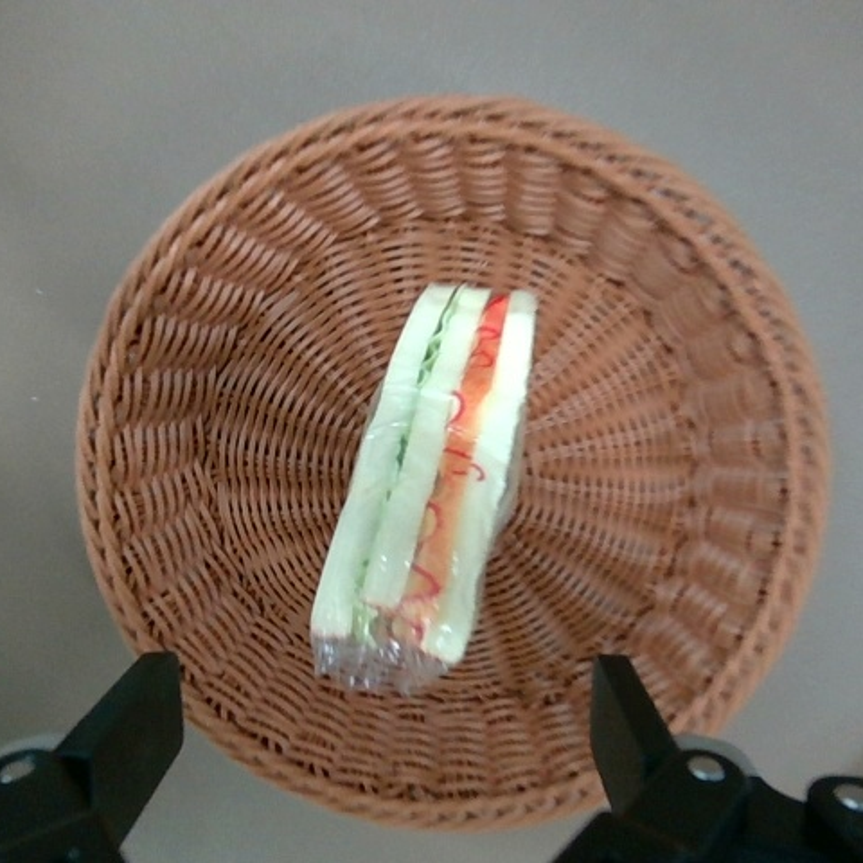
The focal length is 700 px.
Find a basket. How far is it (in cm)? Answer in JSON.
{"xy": [189, 360], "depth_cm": 29.8}
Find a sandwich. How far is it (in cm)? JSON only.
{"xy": [430, 475], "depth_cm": 21.2}
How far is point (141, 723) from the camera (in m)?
0.127
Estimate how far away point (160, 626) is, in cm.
29.5
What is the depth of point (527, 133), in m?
0.249
